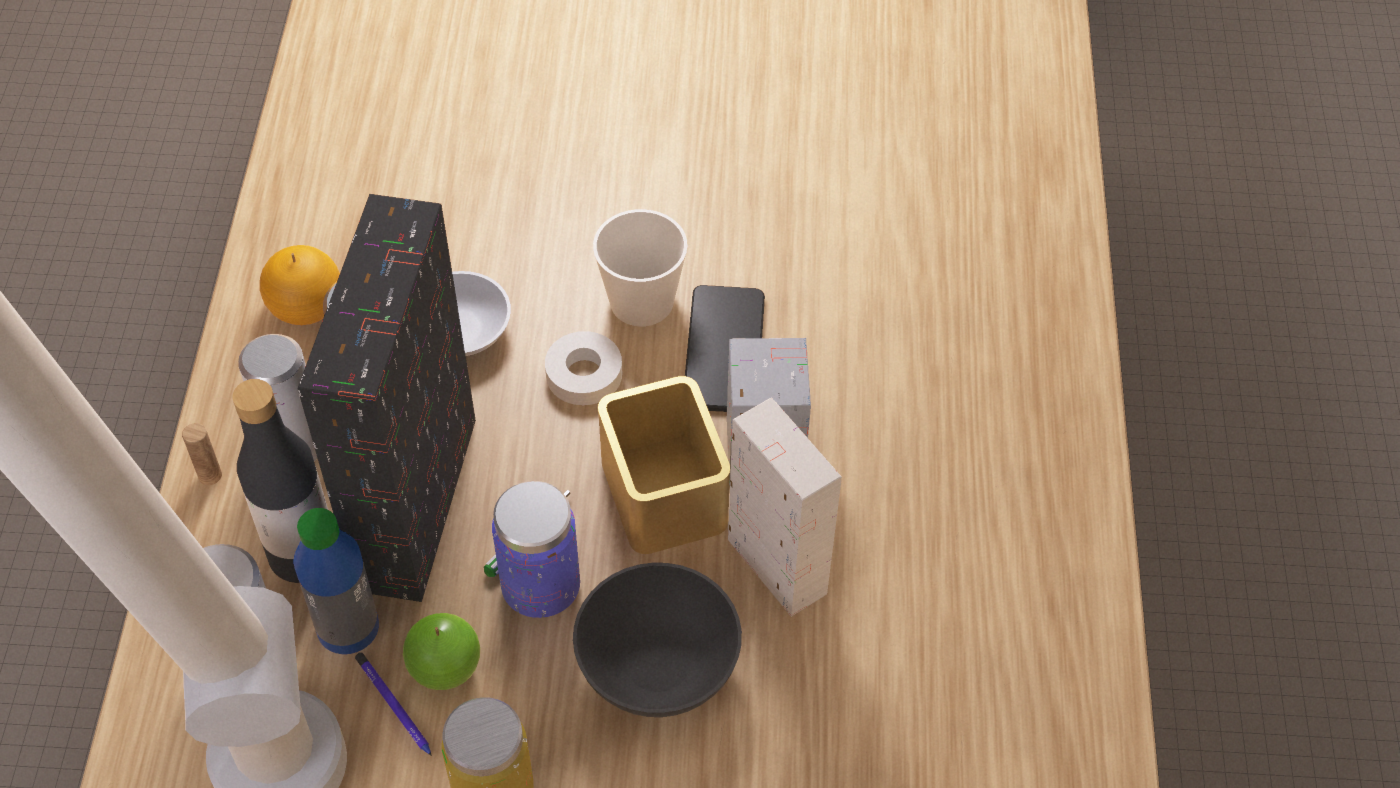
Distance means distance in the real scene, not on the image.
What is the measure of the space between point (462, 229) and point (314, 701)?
0.53m

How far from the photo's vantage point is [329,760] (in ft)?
4.74

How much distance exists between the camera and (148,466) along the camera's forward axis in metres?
2.41

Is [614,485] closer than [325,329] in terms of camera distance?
No

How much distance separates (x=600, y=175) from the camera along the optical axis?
1.85m

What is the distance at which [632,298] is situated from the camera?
1.69m

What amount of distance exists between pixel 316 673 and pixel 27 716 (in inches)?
33.28

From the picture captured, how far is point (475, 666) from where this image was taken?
150.2 centimetres

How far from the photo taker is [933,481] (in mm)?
1641

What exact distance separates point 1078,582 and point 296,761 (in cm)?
65.9

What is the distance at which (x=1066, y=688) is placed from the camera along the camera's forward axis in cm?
152.5

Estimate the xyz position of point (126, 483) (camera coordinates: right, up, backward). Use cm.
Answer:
(-34.3, -5.4, -111.8)

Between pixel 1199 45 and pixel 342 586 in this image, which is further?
pixel 1199 45

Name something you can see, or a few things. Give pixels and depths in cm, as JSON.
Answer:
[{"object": "bowl", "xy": [657, 639], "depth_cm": 154.4}, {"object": "jar", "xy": [486, 746], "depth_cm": 137.8}]

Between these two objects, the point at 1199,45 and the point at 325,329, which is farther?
the point at 1199,45

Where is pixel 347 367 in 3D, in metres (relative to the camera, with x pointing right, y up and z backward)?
(-0.254, 0.019, -1.344)

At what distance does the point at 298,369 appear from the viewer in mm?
1547

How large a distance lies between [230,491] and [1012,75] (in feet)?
2.94
